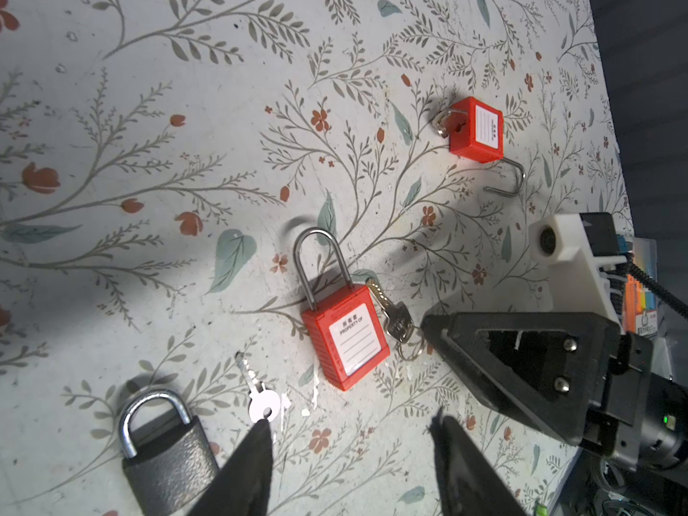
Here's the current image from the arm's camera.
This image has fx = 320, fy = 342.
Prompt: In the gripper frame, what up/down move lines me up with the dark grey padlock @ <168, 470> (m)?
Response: Down 0.056 m

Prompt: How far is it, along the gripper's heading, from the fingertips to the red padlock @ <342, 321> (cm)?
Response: 8.6 cm

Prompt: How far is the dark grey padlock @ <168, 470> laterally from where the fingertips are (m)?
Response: Left 0.079 m

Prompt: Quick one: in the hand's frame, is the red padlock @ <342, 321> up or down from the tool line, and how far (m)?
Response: Down 0.028 m

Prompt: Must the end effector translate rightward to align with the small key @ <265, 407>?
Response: No

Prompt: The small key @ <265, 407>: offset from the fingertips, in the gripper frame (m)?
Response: Left 0.047 m, down 0.064 m and forward 0.062 m

